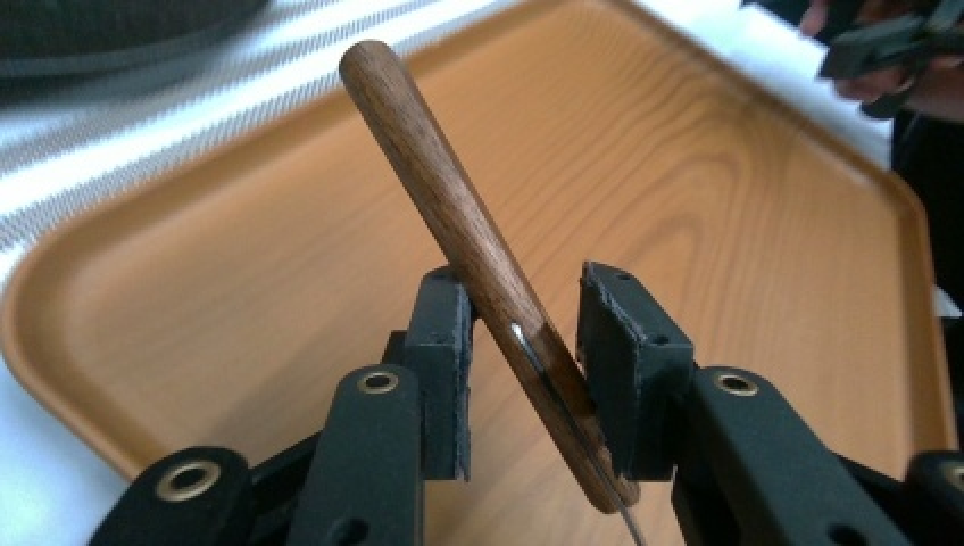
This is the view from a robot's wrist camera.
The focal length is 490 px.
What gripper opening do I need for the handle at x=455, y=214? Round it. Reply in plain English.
The physical width of the handle at x=455, y=214 comes out to 1 cm.
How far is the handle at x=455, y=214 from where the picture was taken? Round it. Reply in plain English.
The z-distance from the camera to the handle at x=455, y=214 is 9 cm.
